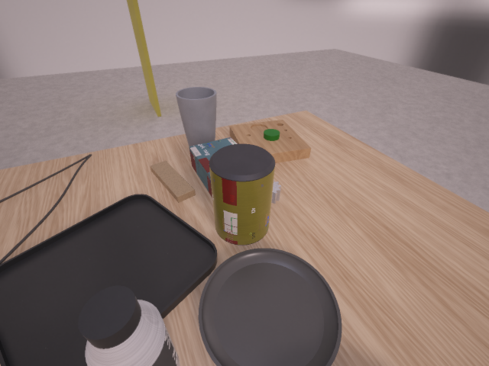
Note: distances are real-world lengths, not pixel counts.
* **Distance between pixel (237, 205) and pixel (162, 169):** 21.1 cm
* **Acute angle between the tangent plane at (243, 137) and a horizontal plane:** 1 degree
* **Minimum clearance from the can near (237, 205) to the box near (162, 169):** 6.0 cm
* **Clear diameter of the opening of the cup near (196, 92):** 6.7 cm
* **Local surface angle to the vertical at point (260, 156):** 90 degrees
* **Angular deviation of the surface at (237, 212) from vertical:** 0 degrees
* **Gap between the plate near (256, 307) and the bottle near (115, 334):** 2.3 cm
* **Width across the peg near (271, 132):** 3.3 cm
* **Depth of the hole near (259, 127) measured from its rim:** 0.4 cm
